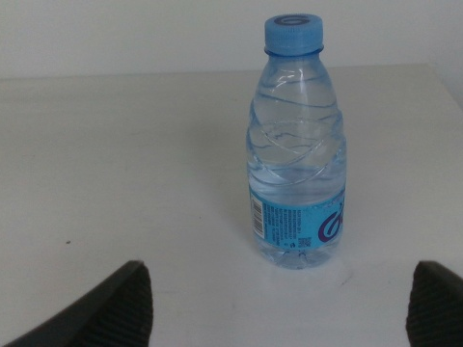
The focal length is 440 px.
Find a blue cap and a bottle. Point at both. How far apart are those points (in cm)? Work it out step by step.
Blue cap: at (293, 30), depth ≈ 22.2 cm
Bottle: at (295, 141), depth ≈ 24.9 cm
Gap in the image plane ≈ 5.4 cm
Depth gap = 24.9 - 22.2 = 2.7 cm
Straight-line distance = √(gap in the image plane² + depth gap²) = √(5.4² + 2.7²) = 6.0 cm
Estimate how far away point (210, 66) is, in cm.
61.1
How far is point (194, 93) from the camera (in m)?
0.554
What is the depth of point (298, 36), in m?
0.223
